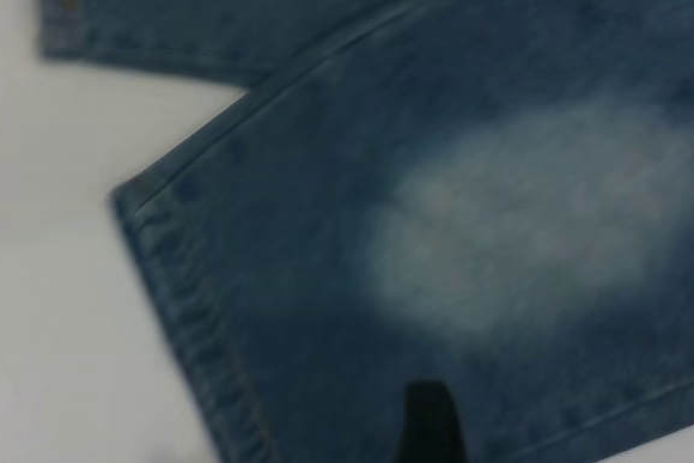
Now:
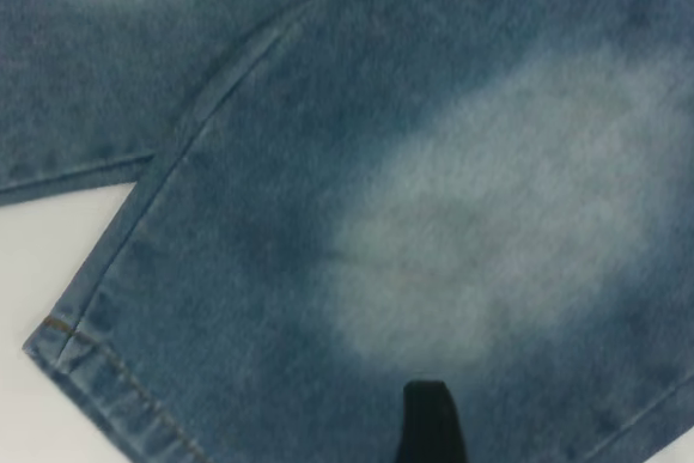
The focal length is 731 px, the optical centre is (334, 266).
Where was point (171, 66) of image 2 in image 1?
[313, 5]
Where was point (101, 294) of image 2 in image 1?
[191, 170]
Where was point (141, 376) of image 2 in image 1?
[197, 253]
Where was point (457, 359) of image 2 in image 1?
[465, 324]
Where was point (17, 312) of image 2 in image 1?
[113, 164]
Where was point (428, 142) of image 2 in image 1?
[496, 136]
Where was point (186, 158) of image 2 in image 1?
[299, 82]
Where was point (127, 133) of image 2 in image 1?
[259, 46]
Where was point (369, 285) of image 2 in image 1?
[410, 239]
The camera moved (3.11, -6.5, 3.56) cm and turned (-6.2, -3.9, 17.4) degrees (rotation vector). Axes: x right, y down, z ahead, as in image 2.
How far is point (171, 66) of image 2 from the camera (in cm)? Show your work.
Same point in image 1: (313, 5)
Lens distortion: small
Without the rotation = (313, 5) rotated by (6.2, 3.9, -17.4) degrees = (270, -74)
Parallax in y = -74 − 66 = -140 px
Pixels from centre = -74 − 266 = -340 px
Depth = (focal length × move down − pixels from centre × move ahead) / parallax = (731 × (-6.5) − (-340) × 3.56) / (-140) = (-4751.5 − (-1210.4)) / (-140) = -3541.1 / (-140) = 25.3 cm
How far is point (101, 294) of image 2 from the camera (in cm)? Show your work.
Same point in image 1: (191, 170)
Lens distortion: small
Without the rotation = (191, 170) rotated by (6.2, 3.9, -17.4) degrees = (205, 131)
Parallax in y = 131 − 294 = -163 px
Pixels from centre = 131 − 266 = -135 px
Depth = (focal length × move down − pixels from centre × move ahead) / parallax = (731 × (-6.5) − (-135) × 3.56) / (-163) = (-4751.5 − (-480.6)) / (-163) = -4270.9 / (-163) = 26.2 cm
